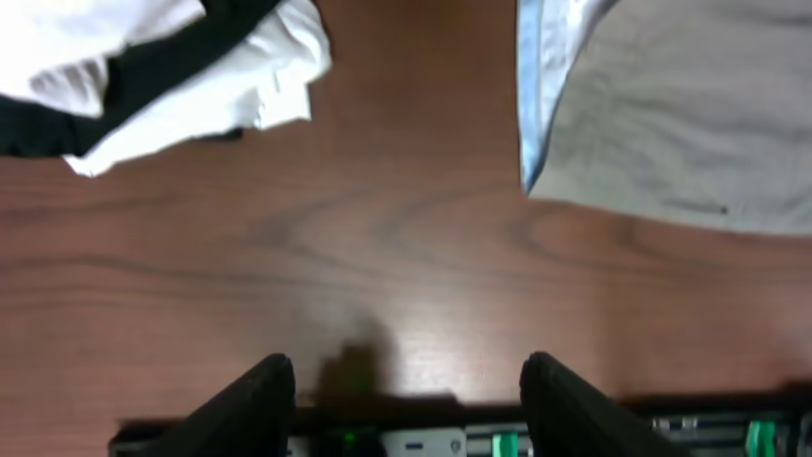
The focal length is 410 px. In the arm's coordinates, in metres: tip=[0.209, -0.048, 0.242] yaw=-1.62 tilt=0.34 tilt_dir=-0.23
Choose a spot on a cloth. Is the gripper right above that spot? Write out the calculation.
Cloth: pixel (43, 132)
Going straight down, the gripper lands at: (388, 231)
Offset right in the image ≈ -0.197 m
Offset up in the image ≈ 0.067 m
Image right, in the arm's axes = (cos(yaw), sin(yaw)) = (cos(-1.62), sin(-1.62)) = (-0.049, -0.999)
Image up, in the arm's axes = (-sin(yaw), cos(yaw)) = (0.999, -0.049)
Move = offset right * image right + offset up * image up = -0.197 * (-0.049, -0.999) + 0.067 * (0.999, -0.049) = (0.077, 0.194) m
Target = tip + move = (0.209, -0.048) + (0.077, 0.194) = (0.286, 0.146) m
Distance to move = sqrt(0.077^2 + 0.194^2) = 0.209 m
Lined up (within 0.02 m)? 0.209 >= 0.02, so no
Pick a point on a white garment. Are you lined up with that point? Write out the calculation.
White garment: pixel (246, 93)
Going straight down, the gripper lands at: (388, 231)
Offset right in the image ≈ -0.101 m
Offset up in the image ≈ 0.101 m
Image right, in the arm's axes = (cos(yaw), sin(yaw)) = (cos(-1.62), sin(-1.62)) = (-0.049, -0.999)
Image up, in the arm's axes = (-sin(yaw), cos(yaw)) = (0.999, -0.049)
Move = offset right * image right + offset up * image up = -0.101 * (-0.049, -0.999) + 0.101 * (0.999, -0.049) = (0.106, 0.096) m
Target = tip + move = (0.209, -0.048) + (0.106, 0.096) = (0.315, 0.048) m
Distance to move = sqrt(0.106^2 + 0.096^2) = 0.143 m
Lined up (within 0.02 m)? 0.143 >= 0.02, so no
